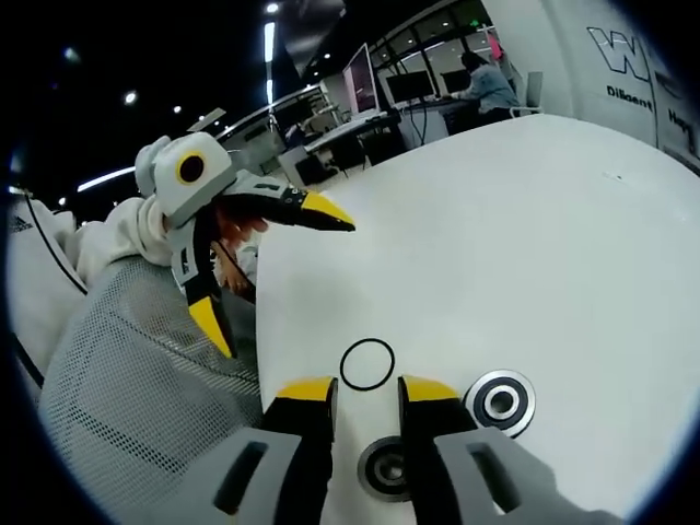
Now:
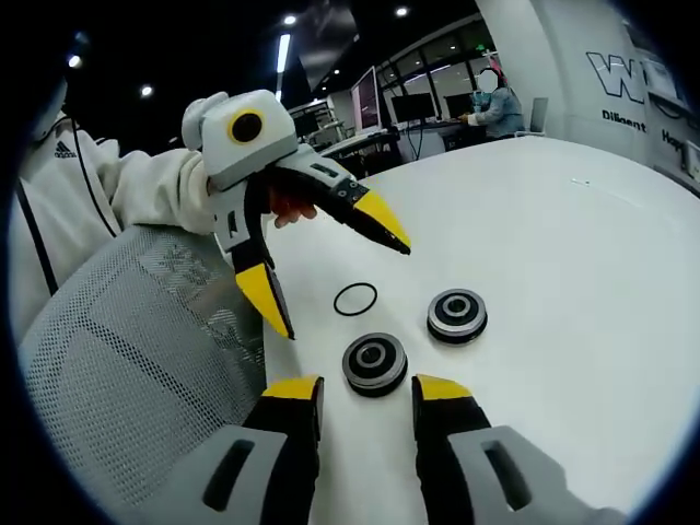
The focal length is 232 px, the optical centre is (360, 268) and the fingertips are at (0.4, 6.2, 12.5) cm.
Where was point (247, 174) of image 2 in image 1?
[196, 210]
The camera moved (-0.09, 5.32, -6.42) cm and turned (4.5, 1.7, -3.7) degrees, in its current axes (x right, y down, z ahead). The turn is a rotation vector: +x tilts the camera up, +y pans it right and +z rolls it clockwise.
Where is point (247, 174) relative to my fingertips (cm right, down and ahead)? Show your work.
Match in image 1: (196, 210)
Lens distortion: too large to triangulate
Depth ≈ 15.6 cm
Right of the camera ≈ -8.8 cm
Down from the camera ≈ -7.4 cm
Offset = (right, down, depth) - fingertips = (-8.8, -7.4, 15.6) - (0.4, 6.2, 12.5) = (-9.2, -13.6, 3.1) cm
Between the fingers? no
